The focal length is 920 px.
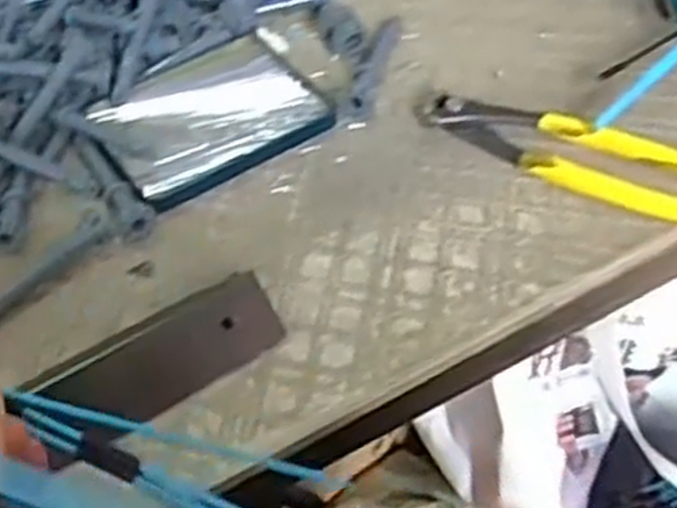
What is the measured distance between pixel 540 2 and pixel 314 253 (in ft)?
0.828

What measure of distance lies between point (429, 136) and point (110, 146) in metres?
0.182

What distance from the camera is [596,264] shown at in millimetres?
471

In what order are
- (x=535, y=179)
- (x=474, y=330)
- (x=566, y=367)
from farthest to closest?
1. (x=566, y=367)
2. (x=535, y=179)
3. (x=474, y=330)

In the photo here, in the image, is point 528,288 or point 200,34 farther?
point 200,34

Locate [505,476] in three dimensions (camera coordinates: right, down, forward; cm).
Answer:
(14.1, 19.2, 86.2)

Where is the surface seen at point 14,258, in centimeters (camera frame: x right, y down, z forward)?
(-17.2, 0.3, 47.3)

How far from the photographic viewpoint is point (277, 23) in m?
0.605

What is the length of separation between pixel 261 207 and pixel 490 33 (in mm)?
201

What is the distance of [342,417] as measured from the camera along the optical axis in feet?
1.381

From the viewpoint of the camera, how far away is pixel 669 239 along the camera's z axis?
1.588ft

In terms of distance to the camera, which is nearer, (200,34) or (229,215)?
(229,215)

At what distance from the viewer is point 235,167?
0.516m

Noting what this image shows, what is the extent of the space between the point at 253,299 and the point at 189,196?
9.7 centimetres

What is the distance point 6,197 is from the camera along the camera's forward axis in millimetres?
486

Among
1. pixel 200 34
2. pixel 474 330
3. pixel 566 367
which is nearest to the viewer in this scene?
pixel 474 330

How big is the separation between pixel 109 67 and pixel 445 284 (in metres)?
0.236

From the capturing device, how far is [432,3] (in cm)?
61.4

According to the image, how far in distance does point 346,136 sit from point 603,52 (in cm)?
16.8

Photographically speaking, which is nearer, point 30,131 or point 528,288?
point 528,288

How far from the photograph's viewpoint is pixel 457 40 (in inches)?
23.17

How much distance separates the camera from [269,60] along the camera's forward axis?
0.570 metres

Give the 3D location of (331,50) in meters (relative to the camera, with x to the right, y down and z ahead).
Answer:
(-0.005, -0.128, 0.580)
